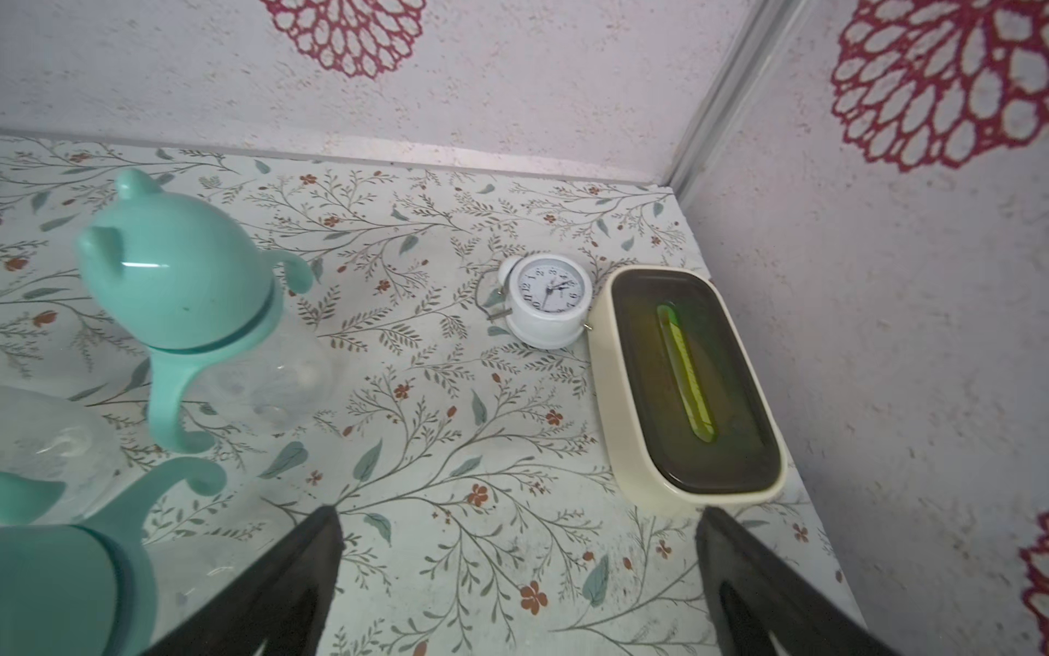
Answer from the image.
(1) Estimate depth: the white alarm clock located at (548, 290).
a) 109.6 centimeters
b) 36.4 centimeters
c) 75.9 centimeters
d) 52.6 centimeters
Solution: b) 36.4 centimeters
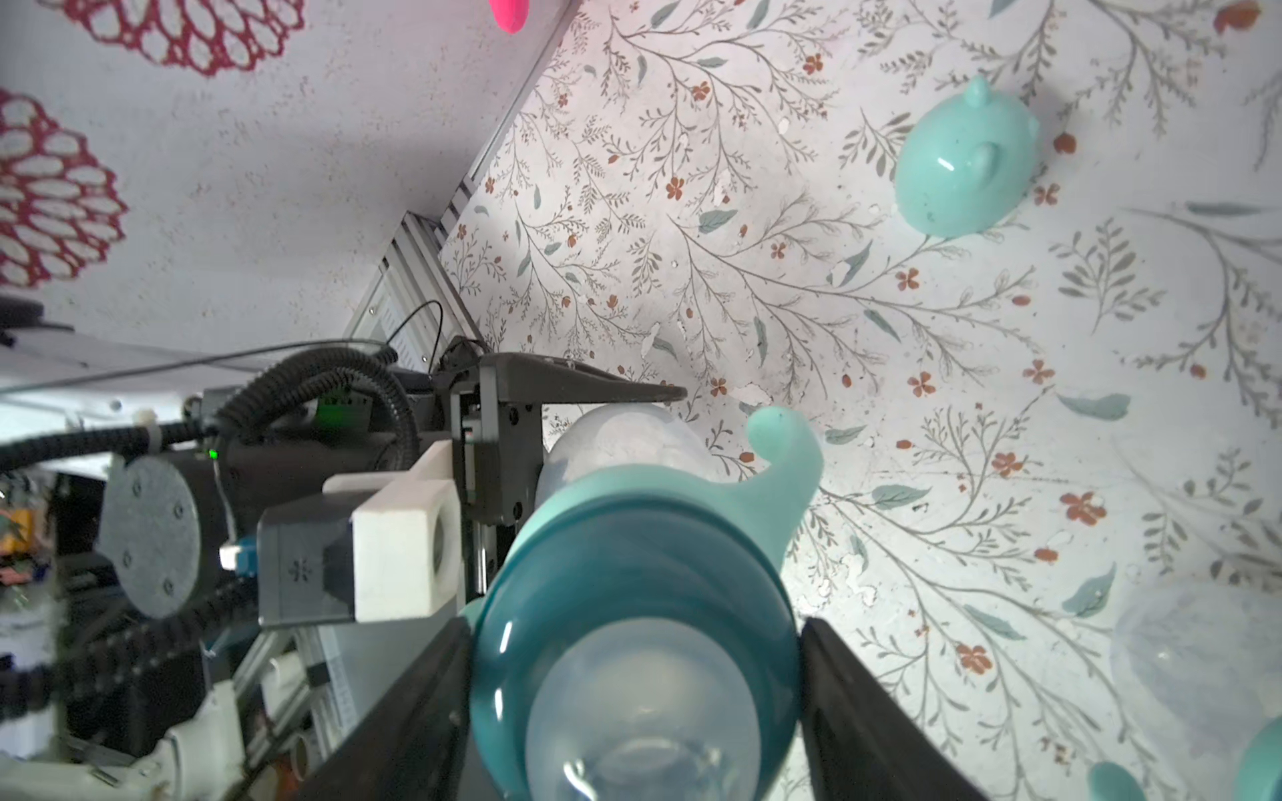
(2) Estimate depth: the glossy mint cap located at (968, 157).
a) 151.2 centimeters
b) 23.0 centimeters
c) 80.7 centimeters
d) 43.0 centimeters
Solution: b) 23.0 centimeters
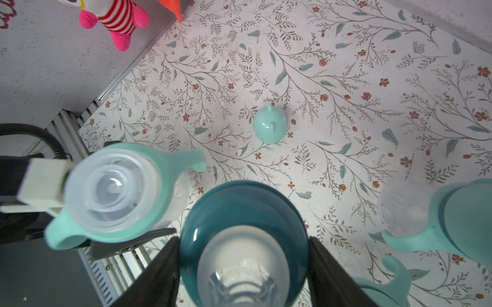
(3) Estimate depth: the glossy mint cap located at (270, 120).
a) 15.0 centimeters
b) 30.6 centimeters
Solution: b) 30.6 centimeters
